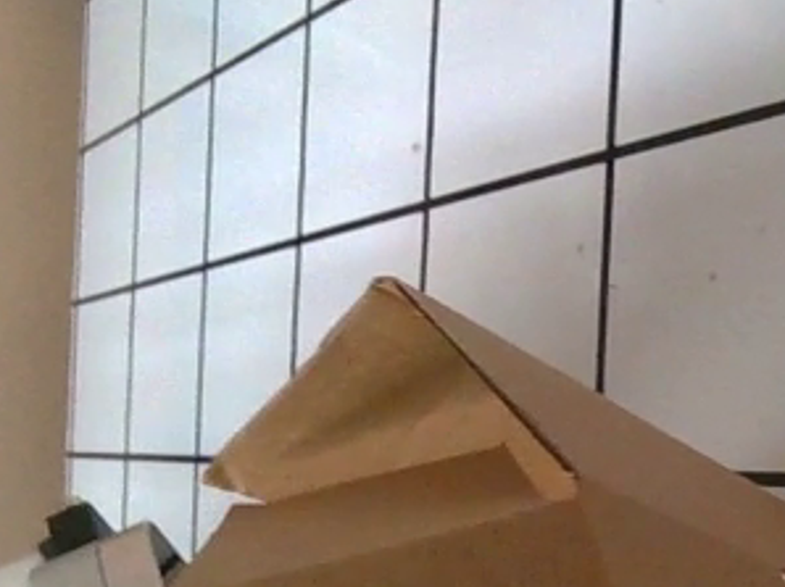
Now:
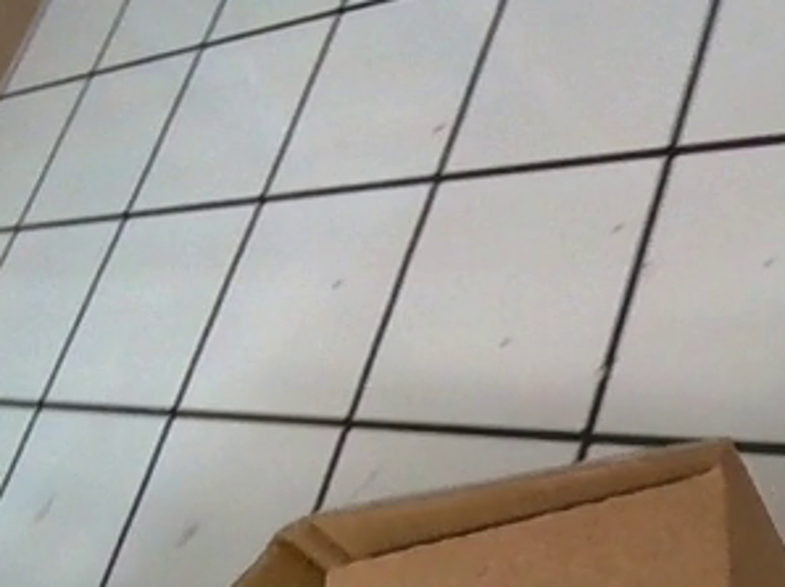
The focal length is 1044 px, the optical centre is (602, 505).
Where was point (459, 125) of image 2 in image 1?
[431, 142]
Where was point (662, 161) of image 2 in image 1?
[604, 167]
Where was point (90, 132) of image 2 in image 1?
[156, 181]
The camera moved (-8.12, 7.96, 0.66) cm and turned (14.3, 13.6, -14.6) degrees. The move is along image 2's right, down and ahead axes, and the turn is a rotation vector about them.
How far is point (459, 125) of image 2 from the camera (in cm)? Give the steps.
Same point in image 1: (431, 142)
Lens distortion: small
Corrected for the turn = (431, 142) rotated by (-14.3, -13.6, 14.6) degrees = (249, 340)
Parallax in y = 340 - 125 = 215 px
Pixels from centre = 340 - 505 = -165 px
Depth = (focal length · move down - pixels from centre · move ahead) / parallax = (1044 · 7.96 - (-165) · 0.66) / 215 = (8310.24 - (-108.9)) / 215 = 8419.14 / 215 = 39.2 cm
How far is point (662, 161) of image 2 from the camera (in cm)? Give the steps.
Same point in image 1: (604, 167)
Lens distortion: small
Corrected for the turn = (604, 167) rotated by (-14.3, -13.6, 14.6) degrees = (410, 413)
Parallax in x = 410 - 662 = -252 px
Pixels from centre = 410 - 602 = -192 px
Depth = (focal length · move right - pixels from centre · move ahead) / parallax = (1044 · (-8.12) - (-192) · 0.66) / (-252) = (-8477.28 - (-126.72)) / (-252) = -8350.56 / (-252) = 33.1 cm
